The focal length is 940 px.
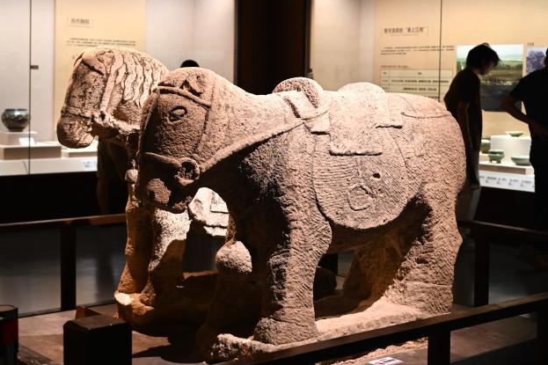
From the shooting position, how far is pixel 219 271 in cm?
355

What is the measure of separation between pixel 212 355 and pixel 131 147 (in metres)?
1.06

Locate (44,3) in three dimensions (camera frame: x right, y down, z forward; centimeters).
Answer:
(-200, -156, 809)

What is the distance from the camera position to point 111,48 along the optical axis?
13.8 feet

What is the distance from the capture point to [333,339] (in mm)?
2552

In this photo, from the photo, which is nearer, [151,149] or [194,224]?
[151,149]

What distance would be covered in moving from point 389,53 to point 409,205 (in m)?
4.93

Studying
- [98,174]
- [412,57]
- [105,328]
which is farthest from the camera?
[412,57]

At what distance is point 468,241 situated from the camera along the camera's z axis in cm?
798

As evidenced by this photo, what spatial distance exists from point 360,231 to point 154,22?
5.62m

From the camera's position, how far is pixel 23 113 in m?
7.98

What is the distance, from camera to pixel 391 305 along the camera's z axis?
393 centimetres

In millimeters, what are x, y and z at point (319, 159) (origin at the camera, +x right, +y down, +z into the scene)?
(168, -84, 3471)

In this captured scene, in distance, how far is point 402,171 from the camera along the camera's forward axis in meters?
3.76

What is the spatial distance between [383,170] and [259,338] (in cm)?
82

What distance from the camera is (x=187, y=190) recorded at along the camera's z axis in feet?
10.5

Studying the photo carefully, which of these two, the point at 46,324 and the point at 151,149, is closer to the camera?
the point at 151,149

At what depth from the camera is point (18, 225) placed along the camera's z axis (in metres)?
4.47

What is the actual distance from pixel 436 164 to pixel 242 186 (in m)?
0.96

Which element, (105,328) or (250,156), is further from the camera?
(250,156)

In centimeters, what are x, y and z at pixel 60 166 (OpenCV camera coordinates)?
(-190, -14, 829)

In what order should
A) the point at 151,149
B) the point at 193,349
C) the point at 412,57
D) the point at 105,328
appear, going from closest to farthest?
the point at 105,328, the point at 151,149, the point at 193,349, the point at 412,57

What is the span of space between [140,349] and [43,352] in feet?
1.29
